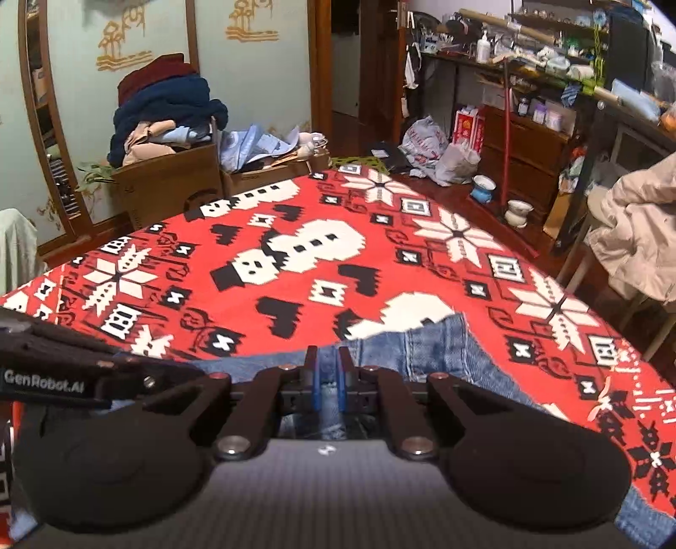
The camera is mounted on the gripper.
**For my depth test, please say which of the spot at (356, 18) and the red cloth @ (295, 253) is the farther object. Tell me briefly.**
the spot at (356, 18)

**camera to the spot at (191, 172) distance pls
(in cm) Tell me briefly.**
Looks like 109.6 centimetres.

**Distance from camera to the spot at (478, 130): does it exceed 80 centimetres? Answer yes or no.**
Yes

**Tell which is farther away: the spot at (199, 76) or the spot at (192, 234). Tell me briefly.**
I think the spot at (199, 76).

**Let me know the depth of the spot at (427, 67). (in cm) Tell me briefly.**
Depth: 164.2 centimetres.

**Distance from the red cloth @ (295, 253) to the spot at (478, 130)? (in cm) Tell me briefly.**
Straight line: 167.0 centimetres.

